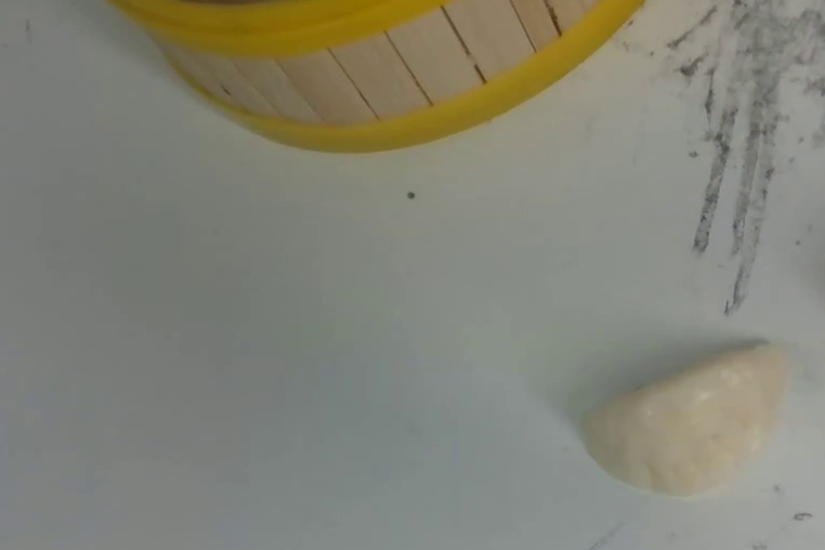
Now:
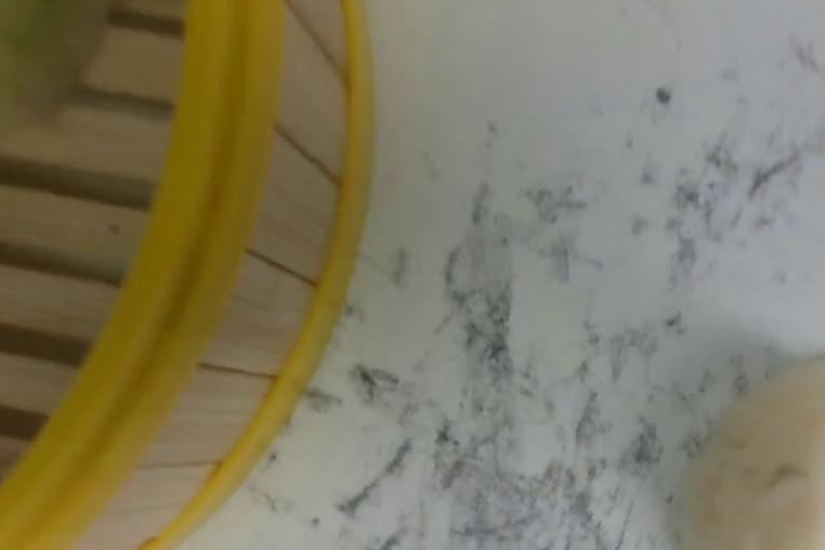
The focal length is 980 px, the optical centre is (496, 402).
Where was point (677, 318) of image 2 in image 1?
out of view
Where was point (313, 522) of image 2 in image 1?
[650, 54]
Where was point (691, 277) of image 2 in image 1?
out of view
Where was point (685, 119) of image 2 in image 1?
out of view
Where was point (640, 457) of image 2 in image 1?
out of view
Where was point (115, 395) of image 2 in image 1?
out of view
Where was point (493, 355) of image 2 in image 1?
out of view
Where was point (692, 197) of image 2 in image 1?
out of view
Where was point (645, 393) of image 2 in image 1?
out of view
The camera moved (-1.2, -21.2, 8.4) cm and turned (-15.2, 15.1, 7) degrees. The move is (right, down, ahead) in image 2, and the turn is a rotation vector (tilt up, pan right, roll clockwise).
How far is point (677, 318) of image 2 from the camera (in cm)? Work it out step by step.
Same point in image 1: out of view, so can't triangulate
Estimated depth ≈ 17.6 cm
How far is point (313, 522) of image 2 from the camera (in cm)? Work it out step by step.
Same point in image 1: (650, 54)
Lens distortion: small
Corrected for the turn = (650, 54) rotated by (15.2, -15.1, -7) degrees = (325, -281)
Parallax in y = -281 - 522 = -803 px
Pixels from centre = -281 - 402 = -683 px
Depth = (focal length × move down - pixels from centre × move ahead) / parallax = (980 × (-21.2) - (-683) × 8.4) / (-803) = (-20776 - (-5737.2)) / (-803) = -15038.8 / (-803) = 18.7 cm
